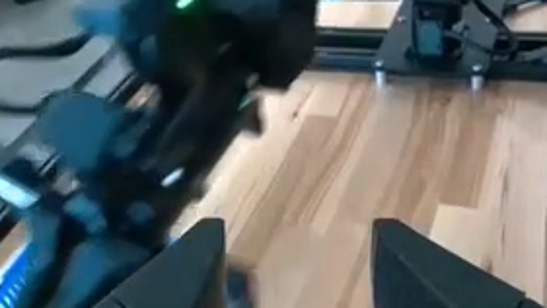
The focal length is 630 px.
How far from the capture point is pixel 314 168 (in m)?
0.641

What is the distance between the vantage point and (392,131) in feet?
2.179

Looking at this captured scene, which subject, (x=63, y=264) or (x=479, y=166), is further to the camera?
(x=479, y=166)

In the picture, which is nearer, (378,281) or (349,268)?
(378,281)

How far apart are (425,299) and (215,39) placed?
28.9 cm

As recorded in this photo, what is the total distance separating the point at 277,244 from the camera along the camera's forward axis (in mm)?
566

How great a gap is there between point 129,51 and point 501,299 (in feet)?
0.925

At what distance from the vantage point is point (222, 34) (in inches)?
14.37

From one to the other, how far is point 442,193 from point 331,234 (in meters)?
0.109

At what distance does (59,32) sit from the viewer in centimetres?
319.5

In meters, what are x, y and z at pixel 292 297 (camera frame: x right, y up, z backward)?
(0.015, -0.116, -0.518)

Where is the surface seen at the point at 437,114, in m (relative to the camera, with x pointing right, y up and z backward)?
(0.172, 0.043, -0.675)

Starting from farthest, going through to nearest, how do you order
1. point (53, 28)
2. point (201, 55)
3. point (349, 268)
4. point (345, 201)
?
point (53, 28)
point (345, 201)
point (349, 268)
point (201, 55)

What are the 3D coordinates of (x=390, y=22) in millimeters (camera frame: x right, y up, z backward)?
(154, 175, -841)

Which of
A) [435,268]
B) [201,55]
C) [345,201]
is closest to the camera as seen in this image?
[435,268]

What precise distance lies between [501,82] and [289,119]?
0.236 meters

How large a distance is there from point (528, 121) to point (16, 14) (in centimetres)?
341.3

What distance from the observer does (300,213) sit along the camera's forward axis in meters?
0.593

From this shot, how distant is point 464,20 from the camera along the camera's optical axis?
0.725m

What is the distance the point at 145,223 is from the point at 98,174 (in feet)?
0.122

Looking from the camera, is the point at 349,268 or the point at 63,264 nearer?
the point at 63,264

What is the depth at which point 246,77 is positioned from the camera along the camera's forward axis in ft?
1.271

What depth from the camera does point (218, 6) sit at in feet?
1.213
